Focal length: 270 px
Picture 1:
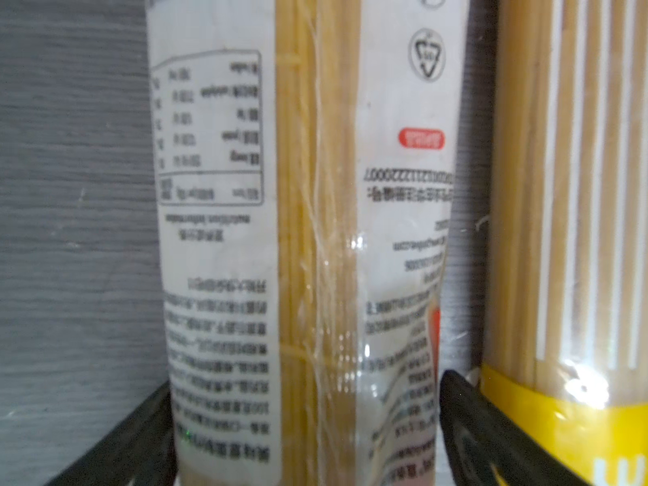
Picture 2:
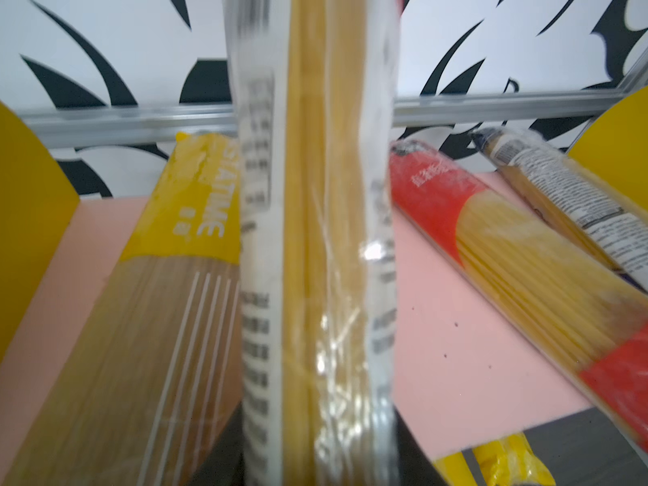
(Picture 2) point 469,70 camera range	15.7 inches.
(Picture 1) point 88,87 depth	3.0 inches.
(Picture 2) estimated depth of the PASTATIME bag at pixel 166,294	5.4 inches.
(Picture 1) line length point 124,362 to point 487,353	5.0 inches.
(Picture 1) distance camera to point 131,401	3.7 inches.
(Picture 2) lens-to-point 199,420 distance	4.3 inches.
